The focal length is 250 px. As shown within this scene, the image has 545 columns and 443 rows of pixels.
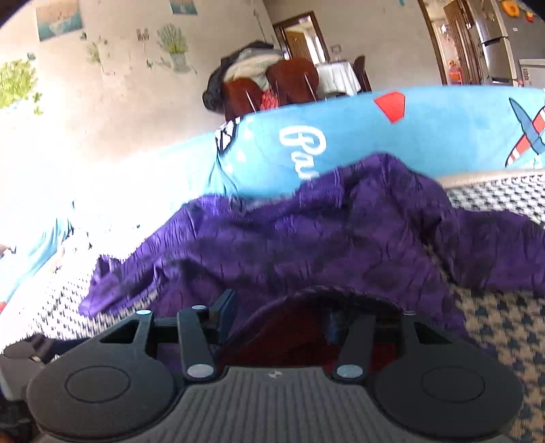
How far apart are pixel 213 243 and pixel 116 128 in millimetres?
1301

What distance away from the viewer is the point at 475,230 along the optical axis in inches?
8.77

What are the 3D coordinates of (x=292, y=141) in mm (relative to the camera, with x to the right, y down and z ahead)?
(33, -172, 440)

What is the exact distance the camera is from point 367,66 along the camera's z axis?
3069mm

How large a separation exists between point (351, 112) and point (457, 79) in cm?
444.8

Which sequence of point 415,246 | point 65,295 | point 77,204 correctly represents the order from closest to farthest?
point 415,246 < point 65,295 < point 77,204

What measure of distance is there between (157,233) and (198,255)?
156 mm

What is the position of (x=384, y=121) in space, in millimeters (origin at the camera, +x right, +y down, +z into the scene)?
(189, -197, 377)

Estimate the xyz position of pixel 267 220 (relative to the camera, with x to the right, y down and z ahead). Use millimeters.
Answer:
(-9, -22, 364)

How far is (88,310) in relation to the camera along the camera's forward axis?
0.316 m

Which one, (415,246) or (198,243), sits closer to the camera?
(415,246)

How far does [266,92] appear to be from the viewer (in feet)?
5.330

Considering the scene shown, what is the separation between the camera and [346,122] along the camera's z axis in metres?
0.400

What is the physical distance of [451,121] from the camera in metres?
0.331

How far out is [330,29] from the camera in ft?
9.705

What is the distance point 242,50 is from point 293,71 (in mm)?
384

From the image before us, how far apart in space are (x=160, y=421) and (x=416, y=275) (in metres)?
0.230

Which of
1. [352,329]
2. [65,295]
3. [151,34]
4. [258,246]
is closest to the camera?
[352,329]

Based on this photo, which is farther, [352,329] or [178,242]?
[178,242]

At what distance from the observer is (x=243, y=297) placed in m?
0.260

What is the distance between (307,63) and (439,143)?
1.391 m

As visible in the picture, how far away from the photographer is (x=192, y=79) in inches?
62.88

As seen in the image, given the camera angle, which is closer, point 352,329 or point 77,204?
point 352,329
